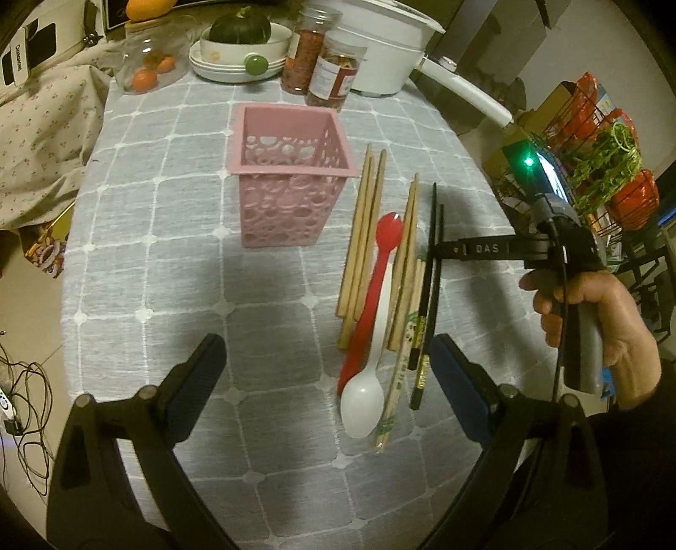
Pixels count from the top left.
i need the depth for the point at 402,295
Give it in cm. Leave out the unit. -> 23.6
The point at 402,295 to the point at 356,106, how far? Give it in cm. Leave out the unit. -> 30.3
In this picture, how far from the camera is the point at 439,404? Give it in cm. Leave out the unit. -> 20.3
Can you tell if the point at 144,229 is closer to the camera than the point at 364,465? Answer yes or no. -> No.
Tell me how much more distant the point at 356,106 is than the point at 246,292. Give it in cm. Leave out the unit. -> 14.9
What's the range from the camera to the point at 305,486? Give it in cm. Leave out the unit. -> 14.9
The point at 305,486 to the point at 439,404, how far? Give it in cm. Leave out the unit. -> 14.1
